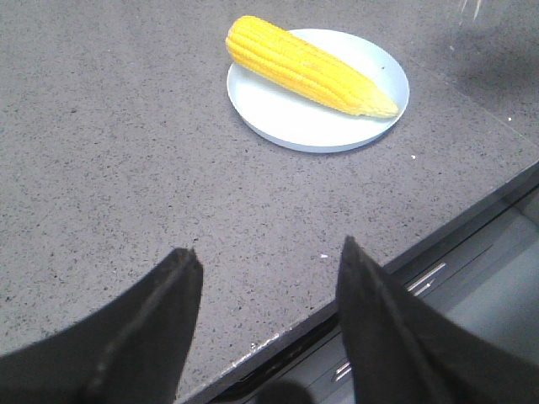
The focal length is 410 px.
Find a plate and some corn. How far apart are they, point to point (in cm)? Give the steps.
Plate: pixel (289, 119), depth ~ 40.9 cm
Corn: pixel (258, 45), depth ~ 39.9 cm
Offset across the image ~ 7.6 cm
Depth offset = 40.9 - 39.9 = 1.0 cm
Distance = sqrt(offset across the image**2 + depth offset**2) = sqrt(7.6**2 + 1.0**2) = 7.7 cm
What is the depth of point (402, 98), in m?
0.413
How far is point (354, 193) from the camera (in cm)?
36.0
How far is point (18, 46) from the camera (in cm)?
49.1
